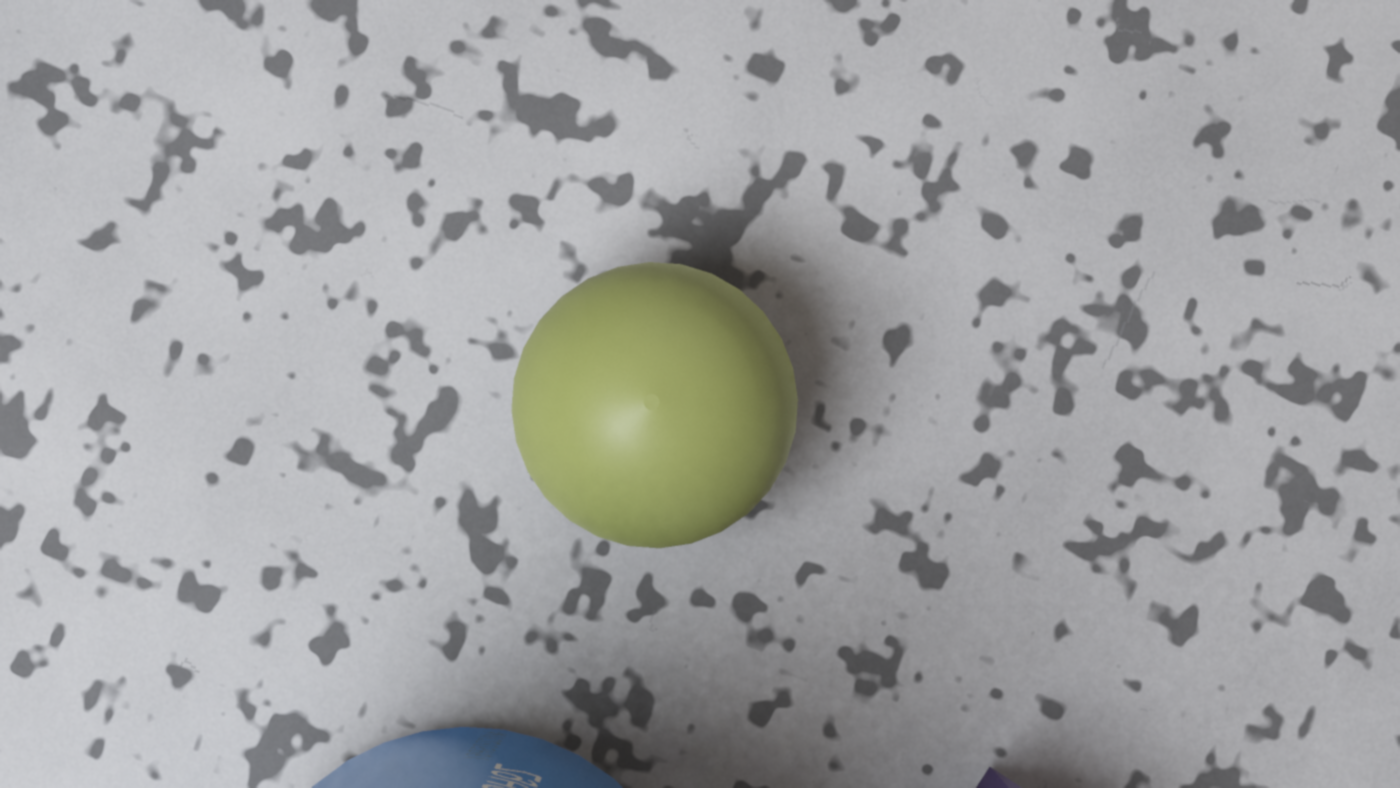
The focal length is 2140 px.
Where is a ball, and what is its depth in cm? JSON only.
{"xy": [654, 405], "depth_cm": 29.4}
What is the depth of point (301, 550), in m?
0.34
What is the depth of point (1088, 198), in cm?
33.7
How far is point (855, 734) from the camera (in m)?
0.34
